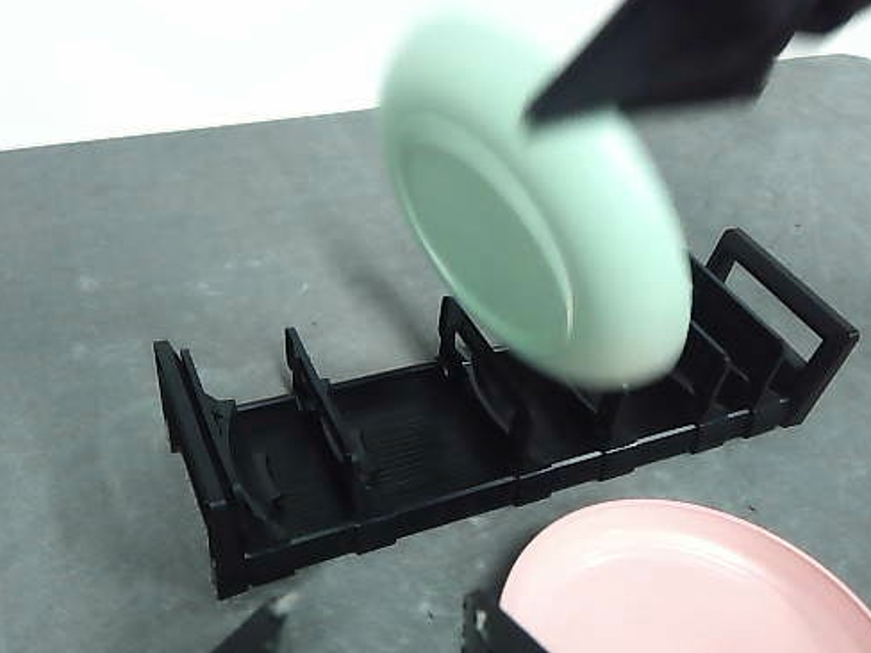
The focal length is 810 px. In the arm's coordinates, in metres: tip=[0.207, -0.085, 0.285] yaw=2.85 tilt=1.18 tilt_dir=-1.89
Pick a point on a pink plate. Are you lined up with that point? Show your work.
Pink plate: pixel (713, 634)
Going straight down, the gripper lands: below the image
Offset right in the image ≈ 0.188 m
Offset up in the image ≈ 0.166 m
Image right, in the arm's axes = (cos(yaw), sin(yaw)) = (cos(2.85), sin(2.85)) = (-0.958, 0.287)
Image up, in the arm's axes = (-sin(yaw), cos(yaw)) = (-0.287, -0.958)
Move = offset right × image right + offset up × image up = 0.188 × (-0.958, 0.287) + 0.166 × (-0.287, -0.958) = (-0.228, -0.105) m
Goal = tip + move = (0.207, -0.085) + (-0.228, -0.105) = (-0.021, -0.190) m
Distance to move = √((-0.228)² + (-0.105)²) = 0.251 m
Lined up (within 0.02 m)? 0.251 ≥ 0.02, so no
